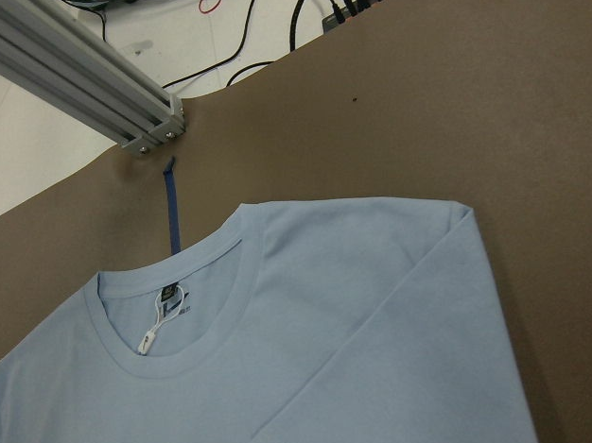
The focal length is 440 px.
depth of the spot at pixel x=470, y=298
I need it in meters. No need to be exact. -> Around 0.26 metres.
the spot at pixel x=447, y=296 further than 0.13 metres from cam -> Yes.
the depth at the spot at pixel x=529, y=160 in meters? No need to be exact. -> Around 0.27 metres.
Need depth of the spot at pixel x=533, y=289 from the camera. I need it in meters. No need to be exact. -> Around 0.25 metres.
